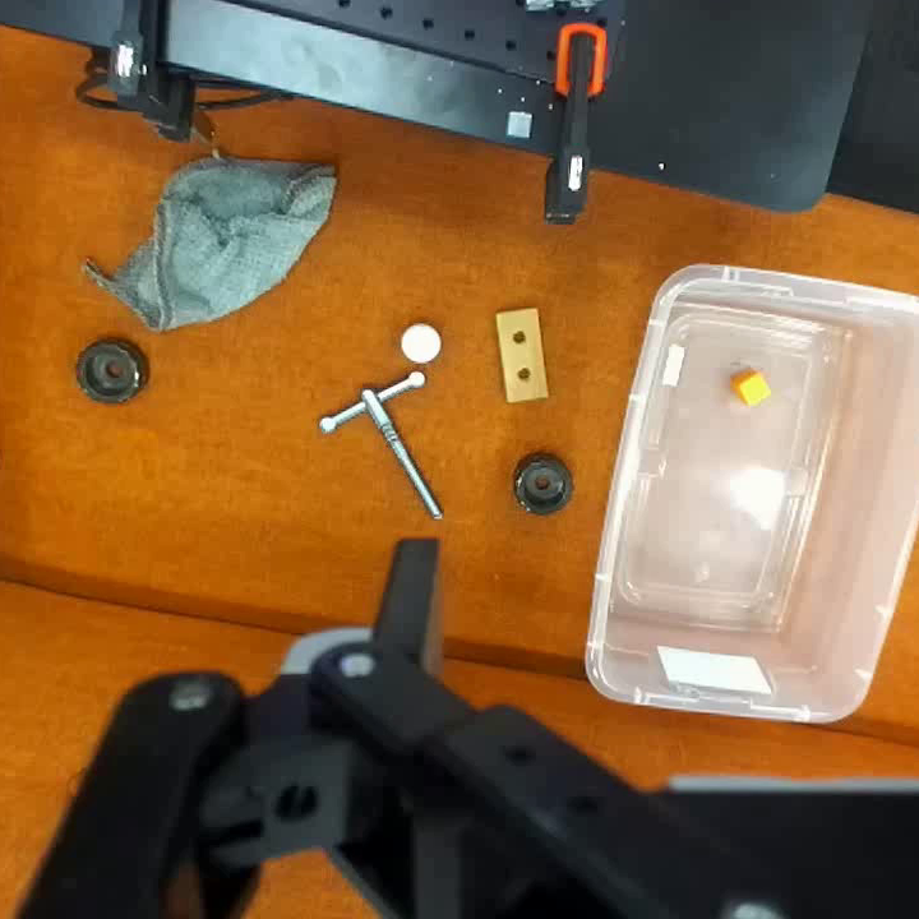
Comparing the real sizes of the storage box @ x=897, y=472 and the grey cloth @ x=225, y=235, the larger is the storage box.
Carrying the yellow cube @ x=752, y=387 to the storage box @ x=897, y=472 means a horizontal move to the right in the frame.
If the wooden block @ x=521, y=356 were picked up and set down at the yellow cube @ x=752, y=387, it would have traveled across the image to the right.
